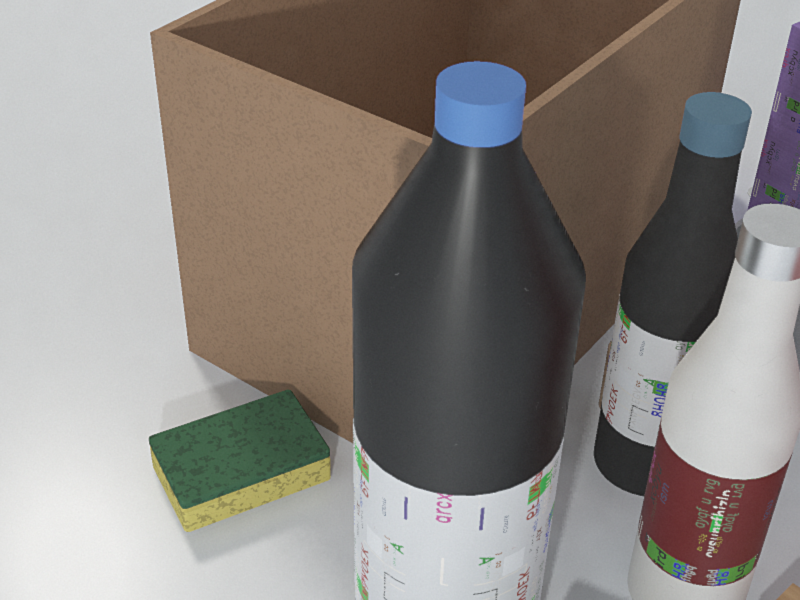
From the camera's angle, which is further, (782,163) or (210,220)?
(782,163)

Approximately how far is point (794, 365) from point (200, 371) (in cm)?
37.5

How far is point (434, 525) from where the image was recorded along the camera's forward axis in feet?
1.583

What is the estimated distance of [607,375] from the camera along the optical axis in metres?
0.660

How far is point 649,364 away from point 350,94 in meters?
0.286

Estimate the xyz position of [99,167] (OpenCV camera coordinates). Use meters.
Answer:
(-0.231, -0.102, 0.929)

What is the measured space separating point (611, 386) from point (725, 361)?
0.476 ft

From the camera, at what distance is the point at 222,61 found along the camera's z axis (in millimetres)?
604

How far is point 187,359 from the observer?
0.760 m

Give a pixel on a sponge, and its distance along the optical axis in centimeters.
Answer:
(239, 459), 65.9 centimeters

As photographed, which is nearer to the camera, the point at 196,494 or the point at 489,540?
the point at 489,540

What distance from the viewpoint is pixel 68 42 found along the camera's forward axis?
1.087 metres

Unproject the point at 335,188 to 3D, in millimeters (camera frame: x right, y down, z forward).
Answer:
(-32, -55, 600)

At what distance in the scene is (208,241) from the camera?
2.268ft

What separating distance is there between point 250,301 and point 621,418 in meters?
0.219

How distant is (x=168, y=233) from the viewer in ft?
2.833

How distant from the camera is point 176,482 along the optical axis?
2.117 ft

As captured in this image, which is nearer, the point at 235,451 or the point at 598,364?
the point at 235,451
